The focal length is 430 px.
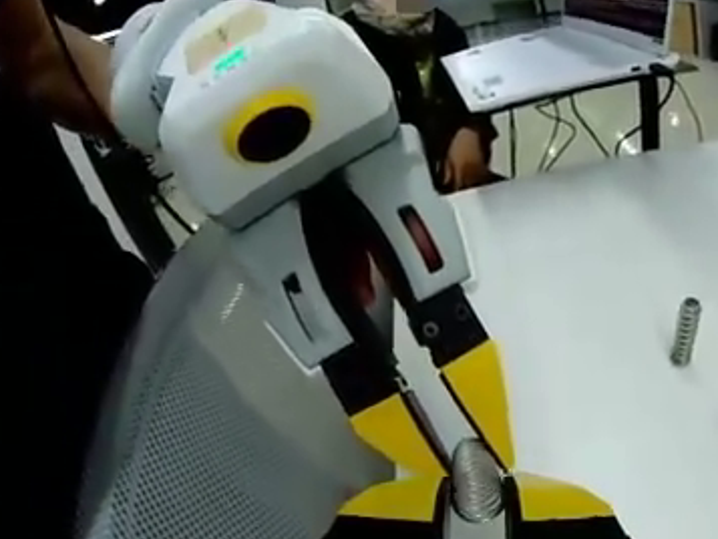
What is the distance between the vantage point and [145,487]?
19.0 cm

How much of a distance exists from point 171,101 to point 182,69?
0.037 ft

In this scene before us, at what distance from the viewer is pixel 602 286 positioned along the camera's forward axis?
1.068 feet

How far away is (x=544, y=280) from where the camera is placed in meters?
0.36

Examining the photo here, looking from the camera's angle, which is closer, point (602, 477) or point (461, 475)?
point (461, 475)

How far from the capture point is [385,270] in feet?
0.53

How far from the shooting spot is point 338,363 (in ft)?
0.48

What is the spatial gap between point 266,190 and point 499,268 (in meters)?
0.31

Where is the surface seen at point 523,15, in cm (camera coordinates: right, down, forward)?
(197.8, -349.1, 469.4)

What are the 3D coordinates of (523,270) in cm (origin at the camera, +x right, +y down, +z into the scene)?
(15.6, 0.0, 38.3)

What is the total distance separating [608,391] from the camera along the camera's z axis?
0.25 metres

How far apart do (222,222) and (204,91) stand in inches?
2.20

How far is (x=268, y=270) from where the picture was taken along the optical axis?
6.23 inches

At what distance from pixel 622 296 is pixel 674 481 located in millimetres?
173

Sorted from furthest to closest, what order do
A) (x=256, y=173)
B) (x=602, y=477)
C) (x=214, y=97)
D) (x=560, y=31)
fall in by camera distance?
(x=560, y=31) → (x=602, y=477) → (x=256, y=173) → (x=214, y=97)

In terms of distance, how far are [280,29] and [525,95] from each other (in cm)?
38.4

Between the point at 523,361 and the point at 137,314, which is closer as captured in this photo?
the point at 137,314

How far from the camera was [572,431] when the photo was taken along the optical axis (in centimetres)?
23.8

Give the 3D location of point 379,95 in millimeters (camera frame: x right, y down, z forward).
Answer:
(4, -54, 126)

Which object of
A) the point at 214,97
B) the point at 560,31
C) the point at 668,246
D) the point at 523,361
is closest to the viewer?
the point at 214,97

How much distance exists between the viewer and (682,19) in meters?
3.07

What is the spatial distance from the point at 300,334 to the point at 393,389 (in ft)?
0.13

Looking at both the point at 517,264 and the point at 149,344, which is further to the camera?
the point at 517,264
